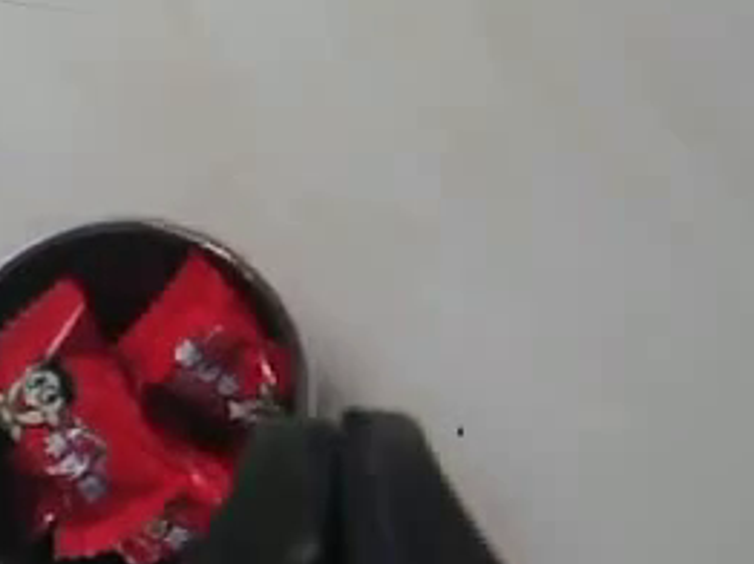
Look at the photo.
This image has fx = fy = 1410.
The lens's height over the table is 0.326 meters.
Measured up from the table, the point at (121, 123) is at 0.000 meters.
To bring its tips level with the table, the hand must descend 0.203 meters.
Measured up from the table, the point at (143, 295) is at 0.063 meters.
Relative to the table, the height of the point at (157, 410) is 0.065 meters.
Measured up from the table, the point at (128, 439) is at 0.077 meters.
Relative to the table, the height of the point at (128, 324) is 0.062 meters.
